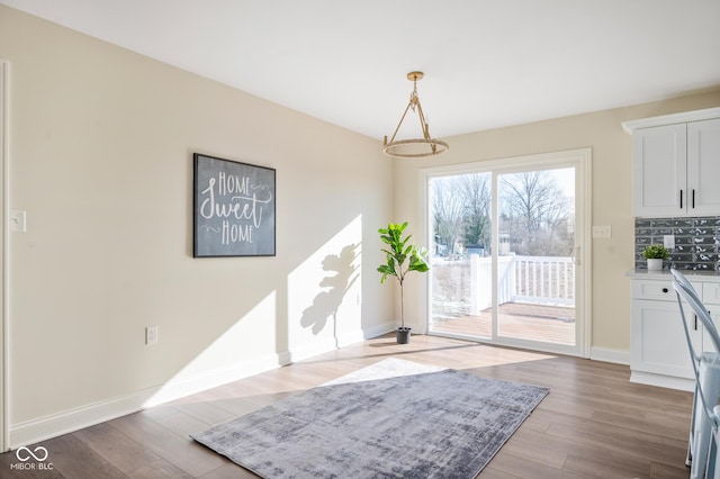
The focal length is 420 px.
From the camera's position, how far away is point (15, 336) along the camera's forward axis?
242cm

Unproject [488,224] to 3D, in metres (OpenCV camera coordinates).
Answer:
(1.56, -0.18, 5.07)

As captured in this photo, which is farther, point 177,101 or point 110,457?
point 177,101

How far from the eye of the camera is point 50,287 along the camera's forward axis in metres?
2.56

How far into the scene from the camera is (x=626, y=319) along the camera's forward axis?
4.15 meters

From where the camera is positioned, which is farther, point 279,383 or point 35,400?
point 279,383

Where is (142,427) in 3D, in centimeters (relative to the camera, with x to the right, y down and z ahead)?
(-140, 121, 269)

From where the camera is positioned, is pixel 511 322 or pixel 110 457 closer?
pixel 110 457

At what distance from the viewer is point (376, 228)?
5.43 m

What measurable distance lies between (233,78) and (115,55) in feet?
2.82

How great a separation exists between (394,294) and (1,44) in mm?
4597

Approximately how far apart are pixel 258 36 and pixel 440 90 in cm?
168

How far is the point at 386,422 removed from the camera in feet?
9.05

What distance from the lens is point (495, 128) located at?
16.1 feet

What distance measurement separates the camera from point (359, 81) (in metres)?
3.50

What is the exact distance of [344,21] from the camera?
2.56 metres

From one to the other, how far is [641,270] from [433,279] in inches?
92.5

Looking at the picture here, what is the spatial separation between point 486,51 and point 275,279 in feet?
8.66

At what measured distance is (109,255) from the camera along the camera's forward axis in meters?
2.83

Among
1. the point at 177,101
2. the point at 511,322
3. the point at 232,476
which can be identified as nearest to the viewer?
the point at 232,476

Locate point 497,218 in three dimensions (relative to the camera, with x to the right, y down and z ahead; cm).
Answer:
(164, -25, 498)

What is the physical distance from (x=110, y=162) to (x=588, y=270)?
14.4ft

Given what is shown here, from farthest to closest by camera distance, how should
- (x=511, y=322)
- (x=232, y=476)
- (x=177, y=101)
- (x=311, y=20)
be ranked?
(x=511, y=322) > (x=177, y=101) > (x=311, y=20) > (x=232, y=476)
